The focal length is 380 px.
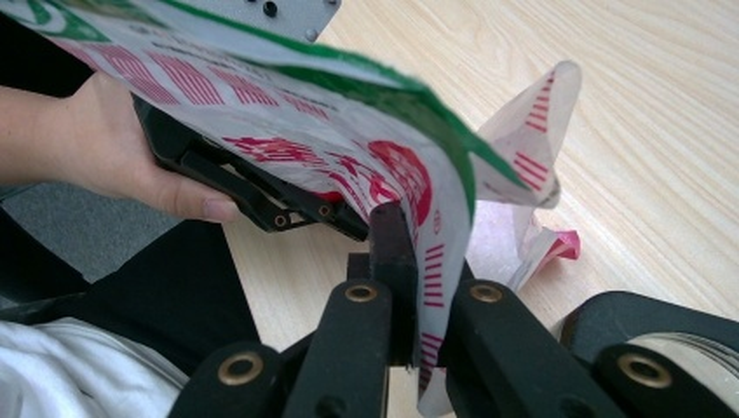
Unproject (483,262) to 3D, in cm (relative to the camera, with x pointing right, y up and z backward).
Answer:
(6.7, -3.1, -22.2)

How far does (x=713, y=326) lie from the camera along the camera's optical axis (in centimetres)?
11.9

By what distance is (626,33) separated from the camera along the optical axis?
0.285 metres

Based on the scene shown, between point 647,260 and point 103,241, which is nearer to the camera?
point 647,260

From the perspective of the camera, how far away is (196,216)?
183mm

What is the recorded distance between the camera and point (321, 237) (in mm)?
246

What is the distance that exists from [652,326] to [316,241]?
17.8cm

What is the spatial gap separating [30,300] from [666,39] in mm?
603

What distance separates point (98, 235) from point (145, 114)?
1.082 m

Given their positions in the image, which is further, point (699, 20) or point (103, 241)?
point (103, 241)

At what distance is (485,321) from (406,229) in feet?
0.113

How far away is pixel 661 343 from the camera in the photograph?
127 mm

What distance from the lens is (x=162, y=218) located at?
1.009 m

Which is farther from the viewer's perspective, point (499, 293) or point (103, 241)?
point (103, 241)

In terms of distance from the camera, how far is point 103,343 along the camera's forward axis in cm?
27.6

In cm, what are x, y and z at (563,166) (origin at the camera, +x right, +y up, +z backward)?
(12.5, 2.7, -24.3)

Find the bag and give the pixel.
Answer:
(349, 148)

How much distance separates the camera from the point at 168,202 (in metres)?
0.179
